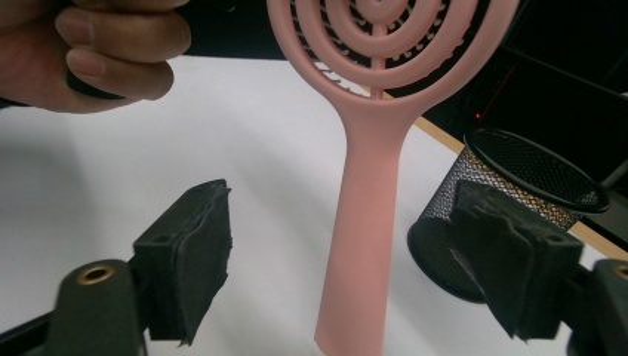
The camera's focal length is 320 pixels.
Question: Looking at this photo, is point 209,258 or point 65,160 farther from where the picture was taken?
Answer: point 65,160

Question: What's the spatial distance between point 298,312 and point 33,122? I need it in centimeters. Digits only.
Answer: 24.9

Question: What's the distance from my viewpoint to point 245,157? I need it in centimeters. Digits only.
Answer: 29.3

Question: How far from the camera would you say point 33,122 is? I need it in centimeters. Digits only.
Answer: 24.8

